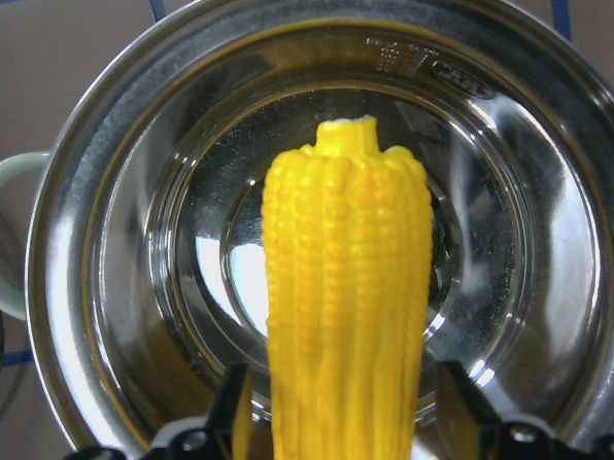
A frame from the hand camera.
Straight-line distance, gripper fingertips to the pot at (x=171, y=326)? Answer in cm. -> 12.3 cm.
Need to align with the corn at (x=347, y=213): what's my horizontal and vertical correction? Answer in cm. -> Right 0.1 cm / up 5.8 cm.
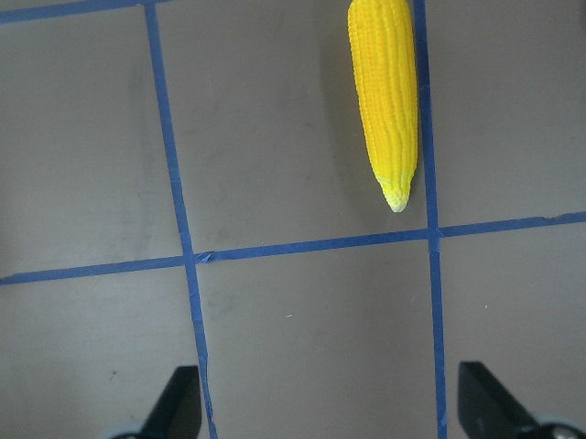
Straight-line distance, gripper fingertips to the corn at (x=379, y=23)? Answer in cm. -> 27.2 cm.
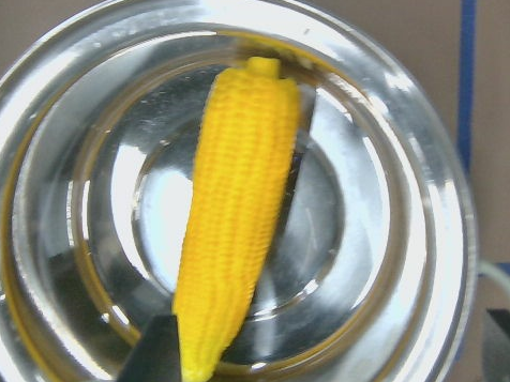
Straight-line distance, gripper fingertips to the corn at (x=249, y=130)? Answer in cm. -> 13.0 cm.
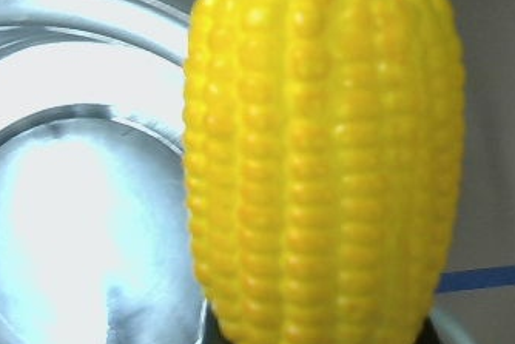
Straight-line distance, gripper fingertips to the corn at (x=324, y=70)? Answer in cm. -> 7.1 cm.
